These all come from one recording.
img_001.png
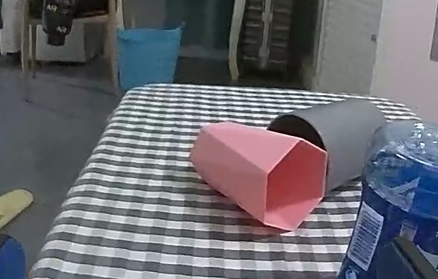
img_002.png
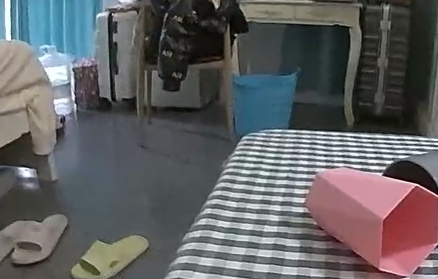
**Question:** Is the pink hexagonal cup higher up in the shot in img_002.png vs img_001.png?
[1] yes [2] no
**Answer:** [2] no

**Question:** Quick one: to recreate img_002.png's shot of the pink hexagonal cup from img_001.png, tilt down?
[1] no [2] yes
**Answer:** [1] no

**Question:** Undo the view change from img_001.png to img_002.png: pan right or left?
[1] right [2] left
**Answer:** [1] right

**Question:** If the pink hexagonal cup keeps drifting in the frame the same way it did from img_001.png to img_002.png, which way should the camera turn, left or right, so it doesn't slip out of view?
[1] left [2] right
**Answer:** [2] right

